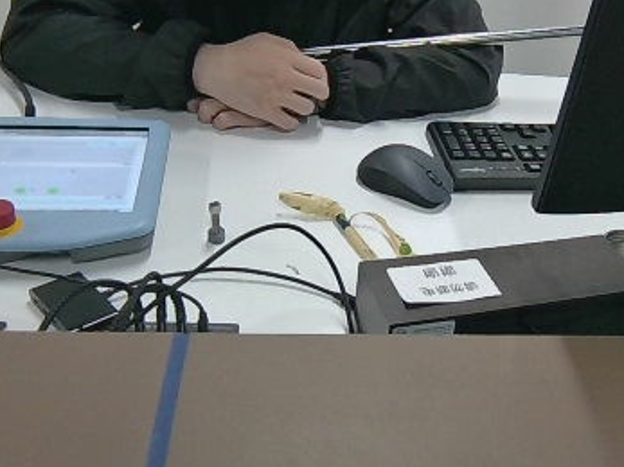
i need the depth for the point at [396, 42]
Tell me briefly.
The depth is 102.8 cm.
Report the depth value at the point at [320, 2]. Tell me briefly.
Looks like 110.3 cm.
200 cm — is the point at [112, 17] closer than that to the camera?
yes
